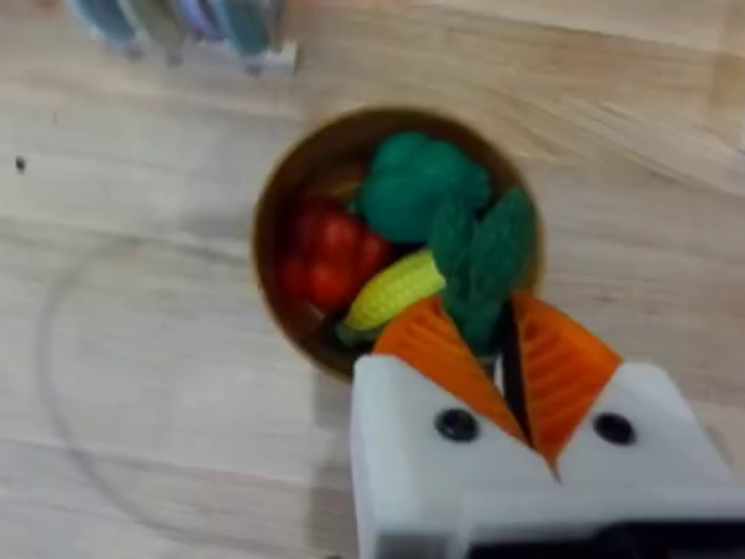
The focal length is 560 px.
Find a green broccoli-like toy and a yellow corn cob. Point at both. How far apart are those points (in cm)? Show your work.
Green broccoli-like toy: pixel (422, 173), depth: about 25.6 cm
Yellow corn cob: pixel (408, 281), depth: about 27.8 cm
Offset in the image plane: about 4.9 cm
Depth offset = 27.8 - 25.6 = 2.2 cm
Distance = sqrt(offset in the image plane^2 + depth offset^2) = sqrt(4.9^2 + 2.2^2) = 5.4 cm
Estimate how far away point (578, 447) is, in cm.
11.2
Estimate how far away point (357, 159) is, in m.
0.320
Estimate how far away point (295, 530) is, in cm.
35.2
